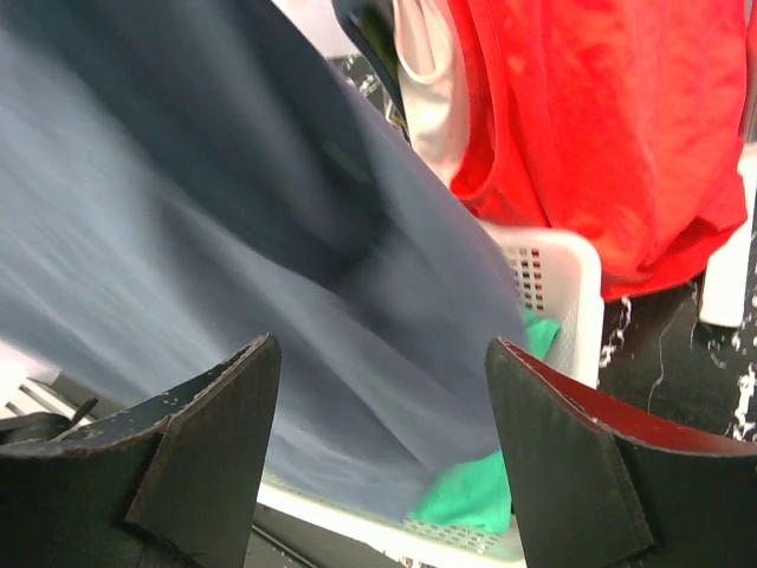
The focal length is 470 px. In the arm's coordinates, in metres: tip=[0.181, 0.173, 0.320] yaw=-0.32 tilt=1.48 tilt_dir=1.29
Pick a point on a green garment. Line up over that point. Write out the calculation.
Green garment: at (468, 497)
Going straight down, the gripper lands at: (525, 504)
Offset right in the picture ≈ -0.028 m
Offset up in the picture ≈ -0.005 m
Picture right, in the arm's axes = (cos(yaw), sin(yaw)) = (cos(-0.32), sin(-0.32)) = (0.949, -0.315)
Picture up, in the arm's axes = (-sin(yaw), cos(yaw)) = (0.315, 0.949)
Move = offset right · picture right + offset up · picture up = -0.028 · (0.949, -0.315) + (-0.005) · (0.315, 0.949) = (-0.028, 0.004) m
Target = tip + move = (0.181, 0.173) + (-0.028, 0.004) = (0.153, 0.177) m
Distance to move = √((-0.028)² + 0.004²) = 0.028 m
Already lined up (within 0.02 m)? 0.028 ≥ 0.02, so no
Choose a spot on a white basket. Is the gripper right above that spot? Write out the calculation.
White basket: at (556, 263)
Going straight down, the gripper lands at: (525, 504)
Offset right in the picture ≈ 0.070 m
Offset up in the picture ≈ 0.172 m
Picture right, in the arm's axes = (cos(yaw), sin(yaw)) = (cos(-0.32), sin(-0.32)) = (0.949, -0.315)
Picture up, in the arm's axes = (-sin(yaw), cos(yaw)) = (0.315, 0.949)
Move = offset right · picture right + offset up · picture up = 0.070 · (0.949, -0.315) + 0.172 · (0.315, 0.949) = (0.121, 0.141) m
Target = tip + move = (0.181, 0.173) + (0.121, 0.141) = (0.302, 0.314) m
Distance to move = √(0.121² + 0.141²) = 0.186 m
Lined up (within 0.02 m)? 0.186 ≥ 0.02, so no
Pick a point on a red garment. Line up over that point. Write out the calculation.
Red garment: at (608, 101)
Going straight down, the gripper lands at: (525, 504)
Offset right in the picture ≈ 0.121 m
Offset up in the picture ≈ 0.198 m
Picture right, in the arm's axes = (cos(yaw), sin(yaw)) = (cos(-0.32), sin(-0.32)) = (0.949, -0.315)
Picture up, in the arm's axes = (-sin(yaw), cos(yaw)) = (0.315, 0.949)
Move = offset right · picture right + offset up · picture up = 0.121 · (0.949, -0.315) + 0.198 · (0.315, 0.949) = (0.177, 0.150) m
Target = tip + move = (0.181, 0.173) + (0.177, 0.150) = (0.358, 0.323) m
Distance to move = √(0.177² + 0.150²) = 0.232 m
Already lined up (within 0.02 m)? 0.232 ≥ 0.02, so no
